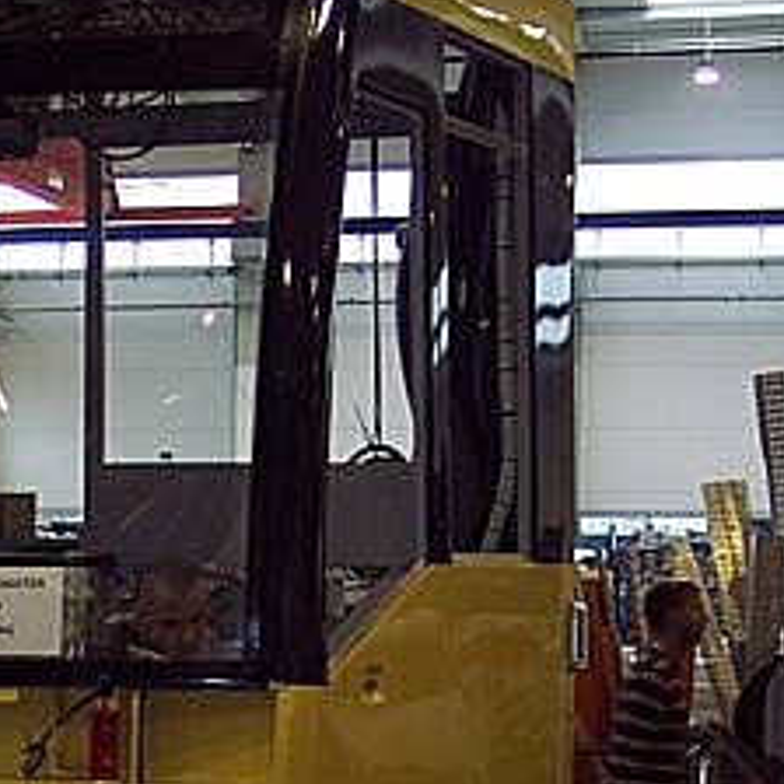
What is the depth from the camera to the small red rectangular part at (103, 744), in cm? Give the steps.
Edge pixels: (106, 696), (106, 782)
Physical span parallel to the image plane ≈ 17.7 cm
Span in pixels = 782 − 696 = 86 px
Focal length ≈ 2580 px
Depth = focal length × physical span / span in pixels = 2580 × 17.7 / 86 = 531.0 cm
